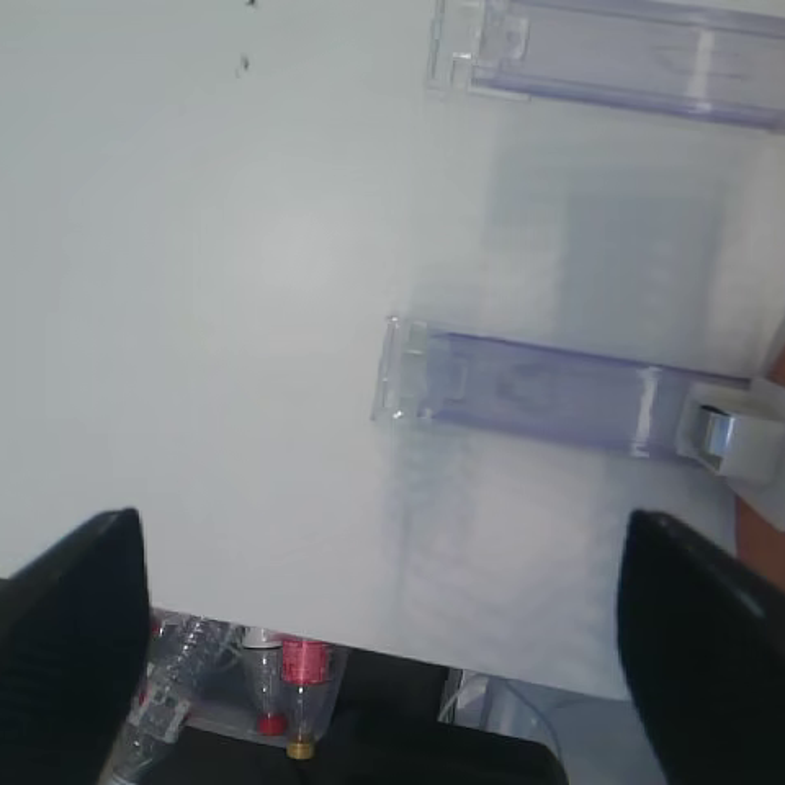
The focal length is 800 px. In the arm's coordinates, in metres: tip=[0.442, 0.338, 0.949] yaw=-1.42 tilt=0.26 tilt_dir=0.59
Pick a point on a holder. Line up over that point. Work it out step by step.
Holder: at (556, 393)
Where the gripper would land: (427, 369)
Offset right in the image: about 0.045 m
Offset up in the image: about -0.009 m
Image right, in the arm's axes = (cos(yaw), sin(yaw)) = (cos(-1.42), sin(-1.42)) = (0.150, -0.989)
Image up, in the arm's axes = (-sin(yaw), cos(yaw)) = (0.989, 0.150)
Move = offset right * image right + offset up * image up = 0.045 * (0.150, -0.989) + (-0.009) * (0.989, 0.150) = (-0.002, -0.046) m
Target = tip + move = (0.442, 0.338) + (-0.002, -0.046) = (0.440, 0.292) m
Length of the move = sqrt((-0.002)^2 + (-0.046)^2) = 0.046 m
Already lined up (within 0.02 m)? 0.046 >= 0.02, so no
